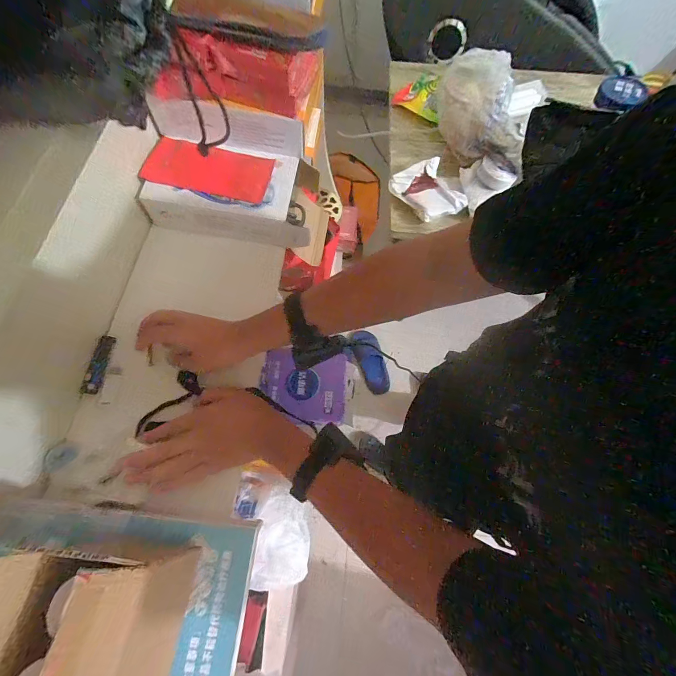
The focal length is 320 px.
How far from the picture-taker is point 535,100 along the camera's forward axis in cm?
91.7

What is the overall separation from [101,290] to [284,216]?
11.24 inches

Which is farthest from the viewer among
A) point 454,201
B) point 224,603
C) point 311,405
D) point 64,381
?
point 454,201

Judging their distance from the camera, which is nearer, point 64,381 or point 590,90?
point 64,381

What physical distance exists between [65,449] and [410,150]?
3.288 ft

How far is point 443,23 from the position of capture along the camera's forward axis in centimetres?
100.3

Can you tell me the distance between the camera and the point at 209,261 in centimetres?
53.4

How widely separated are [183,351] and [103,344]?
118 millimetres

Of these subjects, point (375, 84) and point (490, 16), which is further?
point (375, 84)

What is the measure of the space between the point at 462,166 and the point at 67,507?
103.4cm

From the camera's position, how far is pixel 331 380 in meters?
0.740

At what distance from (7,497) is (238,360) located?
0.863 ft

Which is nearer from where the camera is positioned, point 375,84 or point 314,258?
point 314,258

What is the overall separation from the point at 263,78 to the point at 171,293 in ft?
1.091

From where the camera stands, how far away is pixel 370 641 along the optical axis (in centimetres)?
126.7

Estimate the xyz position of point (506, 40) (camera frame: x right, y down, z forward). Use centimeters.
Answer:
(59.3, -104.7, 114.0)

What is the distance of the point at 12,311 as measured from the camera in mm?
400

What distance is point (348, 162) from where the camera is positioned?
1.096 m

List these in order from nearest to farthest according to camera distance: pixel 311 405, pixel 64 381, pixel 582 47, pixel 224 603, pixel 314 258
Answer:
pixel 224 603 → pixel 64 381 → pixel 314 258 → pixel 311 405 → pixel 582 47

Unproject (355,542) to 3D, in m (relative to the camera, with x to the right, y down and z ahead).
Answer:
(0.018, 0.214, 0.340)

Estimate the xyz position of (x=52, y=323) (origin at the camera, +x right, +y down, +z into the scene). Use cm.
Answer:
(-37.8, -2.0, 43.0)

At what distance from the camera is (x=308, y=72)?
452 millimetres

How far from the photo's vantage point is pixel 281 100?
0.460 m
